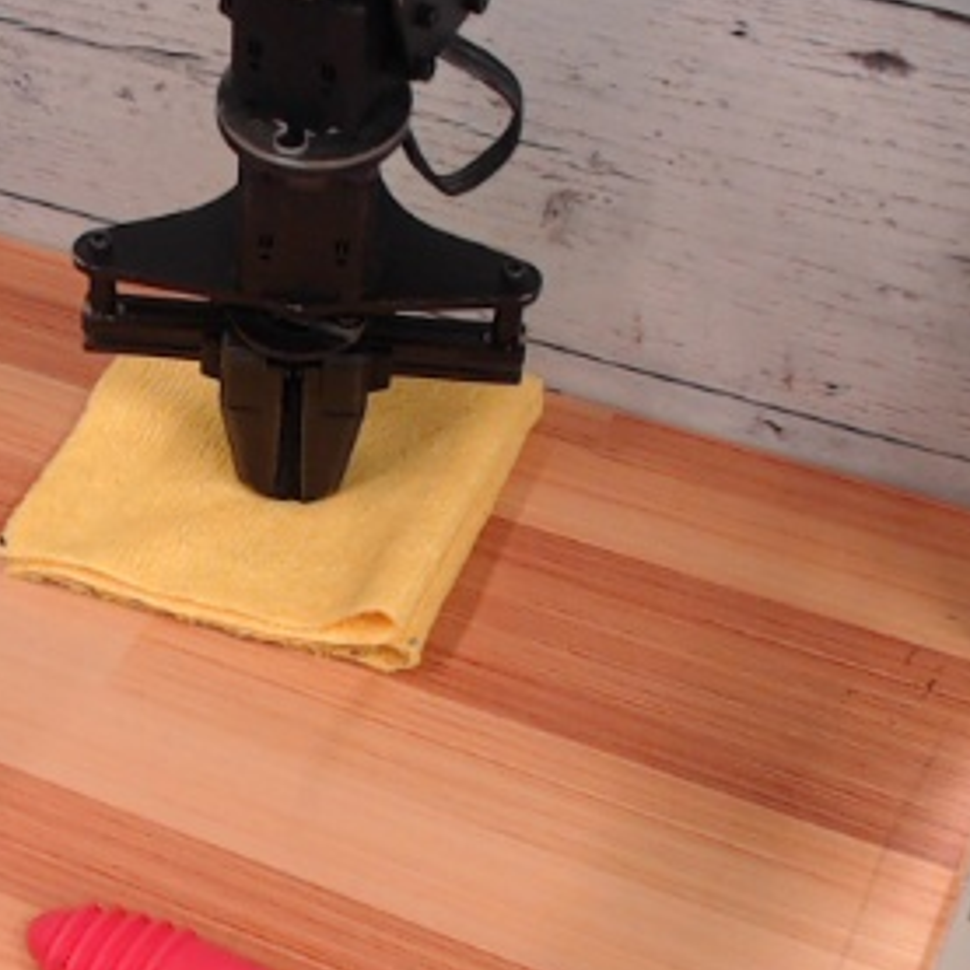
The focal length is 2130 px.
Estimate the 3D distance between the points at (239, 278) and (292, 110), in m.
0.050
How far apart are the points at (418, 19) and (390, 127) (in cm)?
2.6
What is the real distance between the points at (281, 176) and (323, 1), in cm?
4.4
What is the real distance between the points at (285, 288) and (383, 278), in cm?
2.3
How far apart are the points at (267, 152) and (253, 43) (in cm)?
2.1
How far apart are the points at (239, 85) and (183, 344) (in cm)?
7.3
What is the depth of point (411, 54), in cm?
41.1
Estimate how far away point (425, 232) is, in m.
0.476
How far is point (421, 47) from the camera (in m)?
0.414
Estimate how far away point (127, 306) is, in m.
0.488
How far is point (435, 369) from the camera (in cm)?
48.3
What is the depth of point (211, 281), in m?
0.466
